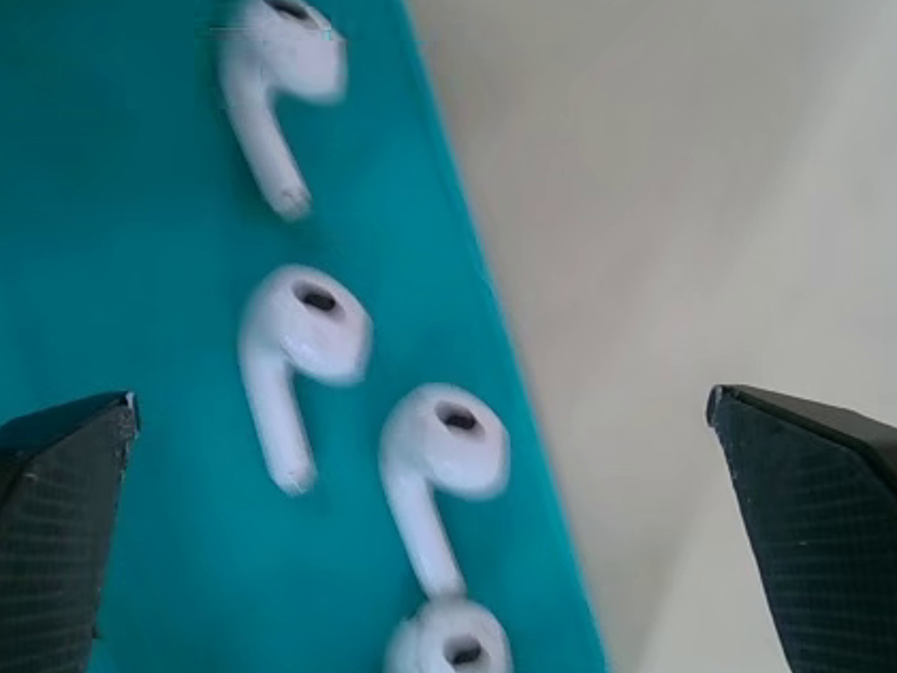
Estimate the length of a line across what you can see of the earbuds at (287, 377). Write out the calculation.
True size ≈ 3.0 cm
Endpoints: (259, 436), (335, 280)
Size in pixels = √((335 − 259)² + (436 − 280)²) = 174 px
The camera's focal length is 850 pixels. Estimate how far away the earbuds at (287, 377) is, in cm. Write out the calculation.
Distance = focal length × true size ÷ size in pixels = 850 × 3.0 ÷ 174 = 14.7 cm
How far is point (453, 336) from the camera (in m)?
0.163
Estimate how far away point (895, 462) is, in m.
0.072
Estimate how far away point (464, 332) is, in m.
0.164
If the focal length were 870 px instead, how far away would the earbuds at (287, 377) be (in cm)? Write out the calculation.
Distance = focal length × true size ÷ size in pixels = 870 × 3.0 ÷ 174 = 15.0 cm
